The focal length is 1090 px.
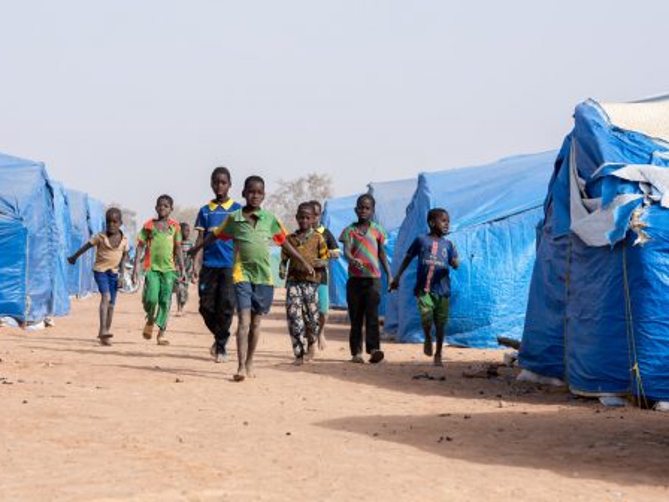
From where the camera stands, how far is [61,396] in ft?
28.1

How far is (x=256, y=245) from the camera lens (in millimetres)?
10090

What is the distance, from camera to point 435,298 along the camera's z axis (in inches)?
474

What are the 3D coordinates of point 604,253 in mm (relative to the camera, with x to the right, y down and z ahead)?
(2156, 18, 8843)

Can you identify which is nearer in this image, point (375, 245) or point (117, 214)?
point (375, 245)

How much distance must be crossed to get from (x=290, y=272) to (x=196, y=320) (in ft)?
32.5

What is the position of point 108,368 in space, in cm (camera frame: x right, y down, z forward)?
(-228, 118, 1095)

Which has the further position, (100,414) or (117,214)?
(117,214)

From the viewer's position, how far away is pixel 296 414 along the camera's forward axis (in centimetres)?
783

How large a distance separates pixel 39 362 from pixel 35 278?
25.7ft

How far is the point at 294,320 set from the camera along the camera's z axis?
38.6 ft

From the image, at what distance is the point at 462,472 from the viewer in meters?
5.58

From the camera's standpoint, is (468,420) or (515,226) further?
(515,226)

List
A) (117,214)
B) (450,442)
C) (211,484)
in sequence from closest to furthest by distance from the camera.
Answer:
(211,484), (450,442), (117,214)

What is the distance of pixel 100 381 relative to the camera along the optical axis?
9.73 m

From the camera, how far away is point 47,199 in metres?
20.5

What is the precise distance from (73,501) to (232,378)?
5.45 meters

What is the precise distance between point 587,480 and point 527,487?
0.41 metres

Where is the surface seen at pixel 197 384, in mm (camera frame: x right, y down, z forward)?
(-1207, 1181, 9626)

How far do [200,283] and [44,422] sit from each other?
15.9 ft

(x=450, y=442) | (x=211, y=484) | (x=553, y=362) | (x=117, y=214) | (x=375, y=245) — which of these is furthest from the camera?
(x=117, y=214)

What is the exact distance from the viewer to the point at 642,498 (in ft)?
16.5

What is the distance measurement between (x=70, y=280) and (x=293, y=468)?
26883 mm
